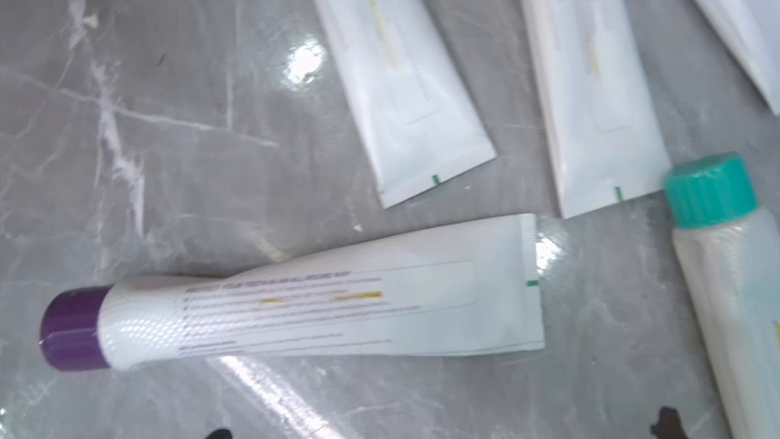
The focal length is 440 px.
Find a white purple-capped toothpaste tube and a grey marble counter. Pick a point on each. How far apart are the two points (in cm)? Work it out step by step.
White purple-capped toothpaste tube: pixel (307, 302), depth ~ 16.4 cm
Grey marble counter: pixel (5, 93), depth ~ 18.0 cm
Difference across the image ~ 15.0 cm
Depth difference = 18.0 - 16.4 = 1.6 cm
Straight-line distance = sqrt(difference across the image**2 + depth difference**2) = sqrt(15.0**2 + 1.6**2) = 15.1 cm
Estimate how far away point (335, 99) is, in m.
0.183
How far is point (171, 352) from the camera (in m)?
0.157
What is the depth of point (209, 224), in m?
0.178
